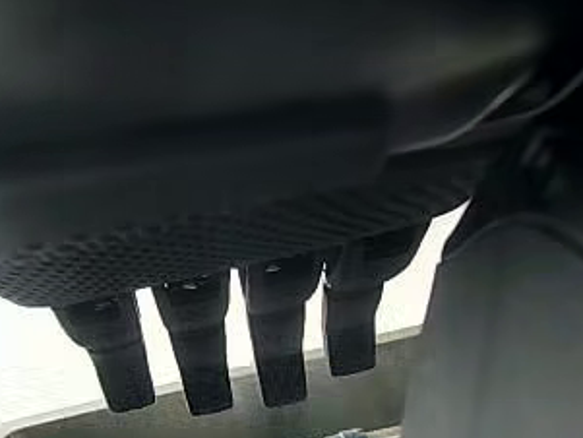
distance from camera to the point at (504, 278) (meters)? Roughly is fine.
0.07 meters
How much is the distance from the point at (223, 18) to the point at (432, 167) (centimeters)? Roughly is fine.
3 centimeters
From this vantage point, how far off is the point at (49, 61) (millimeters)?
51 millimeters
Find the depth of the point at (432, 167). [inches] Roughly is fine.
3 inches
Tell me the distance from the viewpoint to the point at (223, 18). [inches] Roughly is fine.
2 inches
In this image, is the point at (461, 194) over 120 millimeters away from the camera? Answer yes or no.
no
